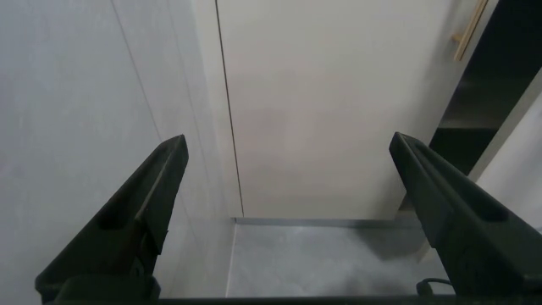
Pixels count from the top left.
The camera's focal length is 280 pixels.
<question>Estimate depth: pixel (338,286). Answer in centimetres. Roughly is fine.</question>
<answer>72 centimetres</answer>
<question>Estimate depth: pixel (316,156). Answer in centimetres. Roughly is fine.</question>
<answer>62 centimetres</answer>
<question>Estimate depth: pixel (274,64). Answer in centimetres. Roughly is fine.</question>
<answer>47 centimetres</answer>
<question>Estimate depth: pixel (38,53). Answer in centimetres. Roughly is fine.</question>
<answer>14 centimetres</answer>
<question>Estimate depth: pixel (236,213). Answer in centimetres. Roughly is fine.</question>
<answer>74 centimetres</answer>
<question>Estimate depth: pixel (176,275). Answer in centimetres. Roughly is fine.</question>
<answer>37 centimetres</answer>
